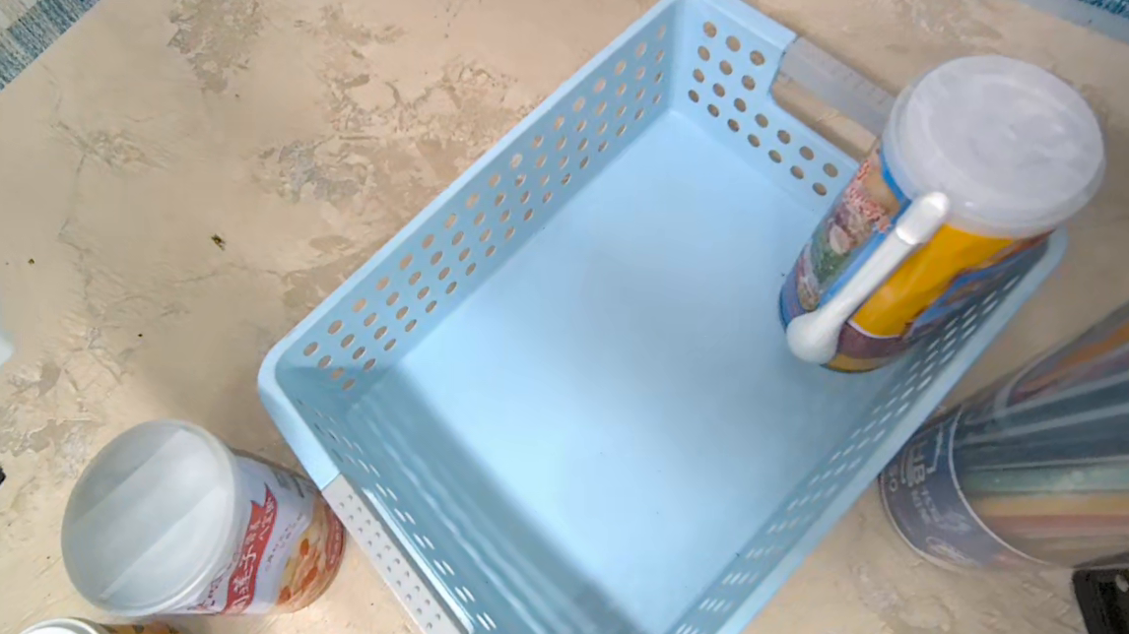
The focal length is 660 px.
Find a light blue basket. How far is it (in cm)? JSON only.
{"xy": [597, 460], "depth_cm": 35.2}
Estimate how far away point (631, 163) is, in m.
0.41
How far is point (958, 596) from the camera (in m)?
0.31
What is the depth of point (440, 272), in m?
0.36
